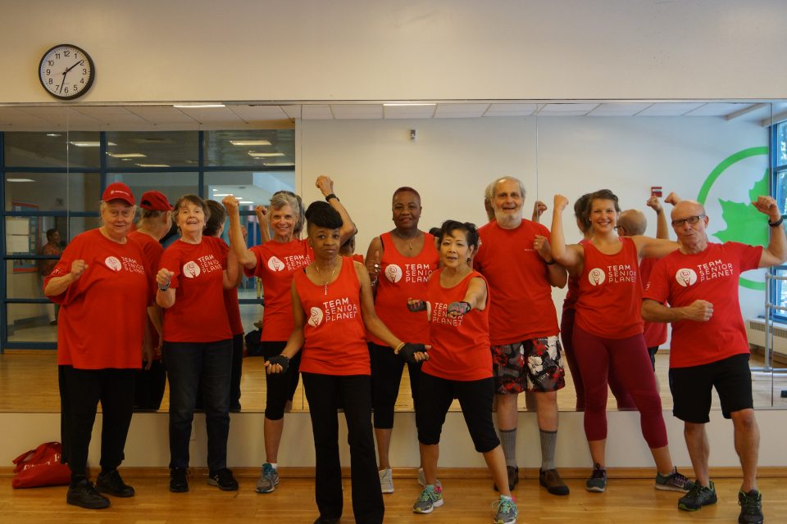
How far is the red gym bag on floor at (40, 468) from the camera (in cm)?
367.8
